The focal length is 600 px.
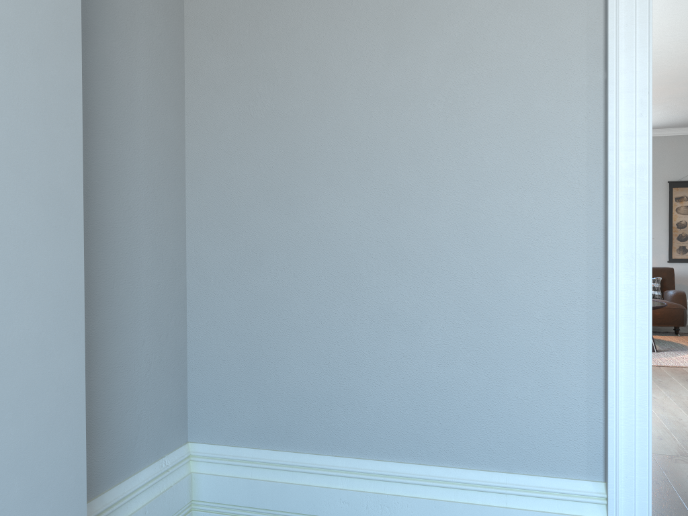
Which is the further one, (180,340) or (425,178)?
(180,340)

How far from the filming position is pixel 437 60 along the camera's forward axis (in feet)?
6.78

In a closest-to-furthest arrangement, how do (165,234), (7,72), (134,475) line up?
(7,72) < (134,475) < (165,234)

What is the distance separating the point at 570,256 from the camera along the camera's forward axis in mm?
1955

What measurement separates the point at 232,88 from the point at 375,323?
1.05 metres

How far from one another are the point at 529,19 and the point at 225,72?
1120 mm

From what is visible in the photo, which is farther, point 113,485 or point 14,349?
point 113,485

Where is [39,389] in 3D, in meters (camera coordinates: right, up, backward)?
(-0.64, -0.29, -1.26)

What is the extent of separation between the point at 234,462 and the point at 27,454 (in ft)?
3.73

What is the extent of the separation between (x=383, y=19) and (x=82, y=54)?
39.7 inches

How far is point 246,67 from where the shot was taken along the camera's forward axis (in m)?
2.26

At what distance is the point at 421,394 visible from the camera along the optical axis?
6.88 ft

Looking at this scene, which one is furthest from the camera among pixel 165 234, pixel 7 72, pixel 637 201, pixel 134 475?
pixel 165 234

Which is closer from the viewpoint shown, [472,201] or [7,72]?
[7,72]

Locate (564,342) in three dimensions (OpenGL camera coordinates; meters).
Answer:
(0.73, -0.29, -1.96)

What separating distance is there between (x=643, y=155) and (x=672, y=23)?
319 centimetres

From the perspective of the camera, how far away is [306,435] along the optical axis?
222 centimetres

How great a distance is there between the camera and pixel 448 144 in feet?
6.76

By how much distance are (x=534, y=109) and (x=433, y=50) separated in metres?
0.41

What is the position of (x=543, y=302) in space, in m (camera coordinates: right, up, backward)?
(0.66, -0.16, -1.98)

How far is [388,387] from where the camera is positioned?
2.13 metres

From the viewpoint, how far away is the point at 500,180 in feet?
6.61

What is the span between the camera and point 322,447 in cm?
220
